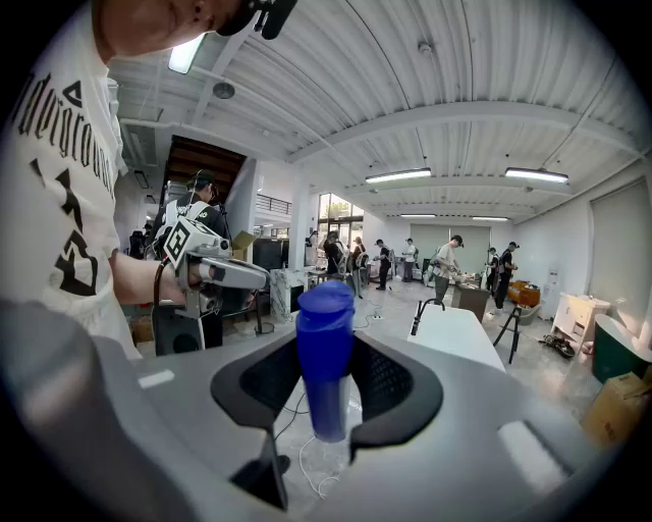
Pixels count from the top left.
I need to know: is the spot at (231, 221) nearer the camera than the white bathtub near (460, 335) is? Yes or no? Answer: No
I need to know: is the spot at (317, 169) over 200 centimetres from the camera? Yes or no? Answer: Yes
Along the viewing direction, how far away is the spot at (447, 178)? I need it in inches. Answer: It's 100.4 inches away.
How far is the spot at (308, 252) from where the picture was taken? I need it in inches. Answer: Estimated at 164.8 inches.
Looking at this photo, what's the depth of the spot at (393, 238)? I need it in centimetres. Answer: Depth: 566.3 centimetres.
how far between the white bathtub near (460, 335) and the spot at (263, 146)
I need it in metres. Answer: The distance is about 3.532 metres.
